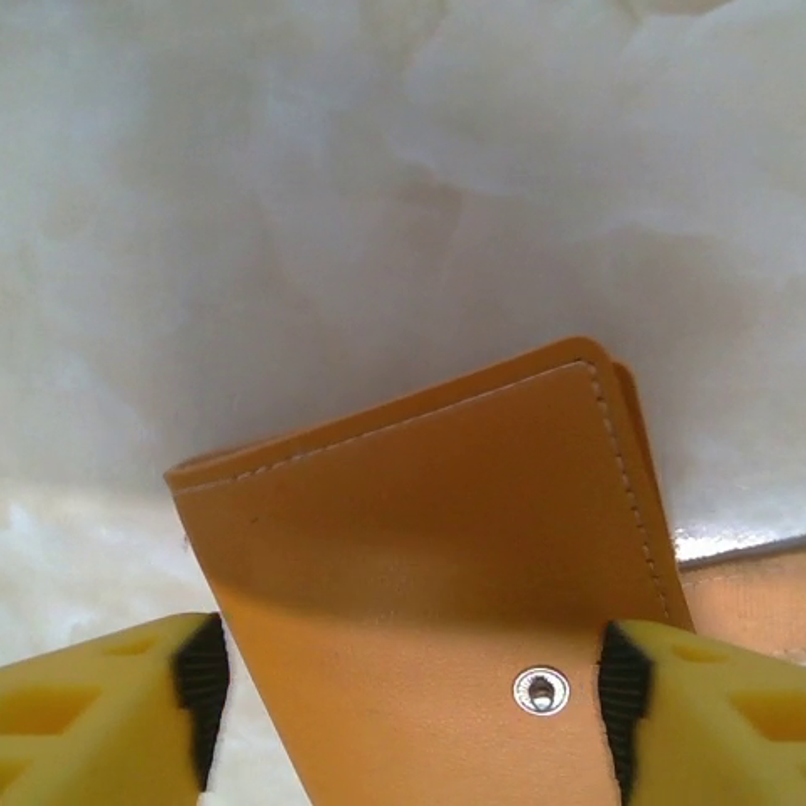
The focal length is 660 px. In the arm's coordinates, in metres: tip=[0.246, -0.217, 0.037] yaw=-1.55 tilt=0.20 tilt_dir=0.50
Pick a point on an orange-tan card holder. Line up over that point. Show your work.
Orange-tan card holder: pixel (437, 538)
Going straight down, the gripper lands at: (419, 613)
Gap right in the image: about 0.002 m
Gap up in the image: about 0.013 m
Image right, in the arm's axes = (cos(yaw), sin(yaw)) = (cos(-1.55), sin(-1.55)) = (0.021, -1.000)
Image up, in the arm's axes = (-sin(yaw), cos(yaw)) = (1.000, 0.021)
Move = gap right * image right + gap up * image up = 0.002 * (0.021, -1.000) + 0.013 * (1.000, 0.021) = (0.013, -0.002) m
New position = tip + move = (0.246, -0.217) + (0.013, -0.002) = (0.259, -0.219) m
Length of the move = sqrt(0.013^2 + (-0.002)^2) = 0.013 m
Already lined up (within 0.02 m)? 0.013 < 0.02, so yes
